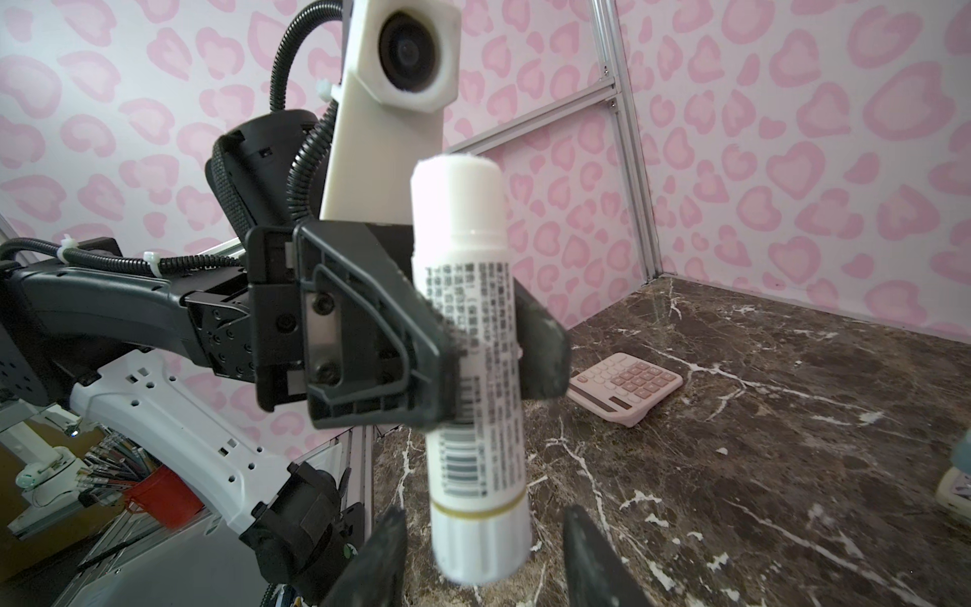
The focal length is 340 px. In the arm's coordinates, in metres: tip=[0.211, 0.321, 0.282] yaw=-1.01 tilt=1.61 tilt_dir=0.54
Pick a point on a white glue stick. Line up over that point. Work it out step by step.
White glue stick: pixel (460, 262)
Spot straight below the gripper: (478, 498)
Offset right in the image ≈ 0.019 m (measured parallel to the ground, though from here the point appears left of the landing spot)
Offset up in the image ≈ 0.006 m
Image right, in the arm's axes = (cos(yaw), sin(yaw)) = (cos(-1.01), sin(-1.01)) = (0.532, -0.847)
Image up, in the arm's axes = (-sin(yaw), cos(yaw)) = (0.847, 0.532)
Move = offset right · image right + offset up · image up = 0.019 · (0.532, -0.847) + 0.006 · (0.847, 0.532) = (0.015, -0.013) m
Goal = tip + move = (0.211, 0.321) + (0.015, -0.013) = (0.226, 0.308) m
Length of the move = √(0.015² + (-0.013)²) = 0.01985 m
Lined up before moving (within 0.02 m)? 0.01985 < 0.02, so yes
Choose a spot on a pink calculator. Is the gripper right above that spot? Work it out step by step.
Pink calculator: pixel (622, 386)
Spot straight below the gripper: (478, 498)
Offset right in the image ≈ 0.113 m
Offset up in the image ≈ 0.330 m
Image right, in the arm's axes = (cos(yaw), sin(yaw)) = (cos(-1.01), sin(-1.01)) = (0.532, -0.847)
Image up, in the arm's axes = (-sin(yaw), cos(yaw)) = (0.847, 0.532)
Move = offset right · image right + offset up · image up = 0.113 · (0.532, -0.847) + 0.330 · (0.847, 0.532) = (0.340, 0.080) m
Goal = tip + move = (0.211, 0.321) + (0.340, 0.080) = (0.551, 0.401) m
Length of the move = √(0.340² + 0.080²) = 0.349 m
Lined up (within 0.02 m)? 0.349 ≥ 0.02, so no
